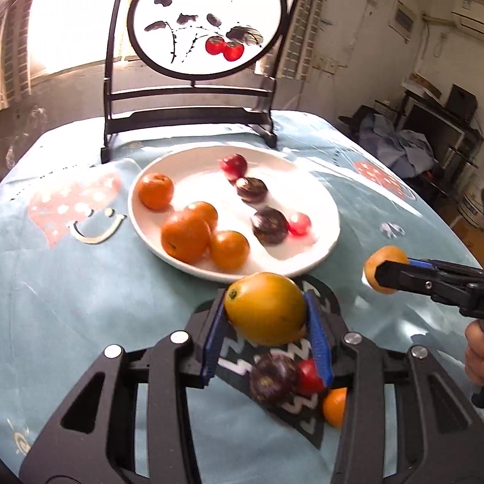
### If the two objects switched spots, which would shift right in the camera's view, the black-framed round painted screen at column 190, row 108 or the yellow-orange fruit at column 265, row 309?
the black-framed round painted screen

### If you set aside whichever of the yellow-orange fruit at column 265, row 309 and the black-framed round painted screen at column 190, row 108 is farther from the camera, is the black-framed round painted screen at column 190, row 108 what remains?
no

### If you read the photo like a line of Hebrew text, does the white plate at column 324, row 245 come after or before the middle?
before

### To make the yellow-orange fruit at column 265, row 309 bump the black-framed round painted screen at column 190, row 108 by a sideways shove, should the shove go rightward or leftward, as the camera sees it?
leftward

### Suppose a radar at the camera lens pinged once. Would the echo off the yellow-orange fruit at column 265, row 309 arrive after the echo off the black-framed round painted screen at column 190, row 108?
no

